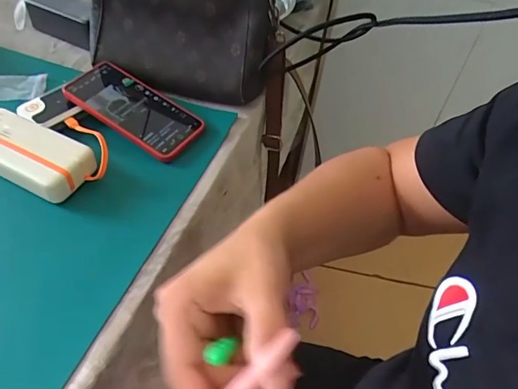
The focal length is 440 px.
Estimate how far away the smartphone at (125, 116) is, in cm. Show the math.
Opposite edges: (80, 75), (187, 145)
Real span across the line of sight ≈ 14.9 cm
Span in pixels = √((187 - 80)² + (145 - 75)²) = 128 px
Depth = focal length × real span / span in pixels = 440 × 14.9 / 128 = 51.2 cm
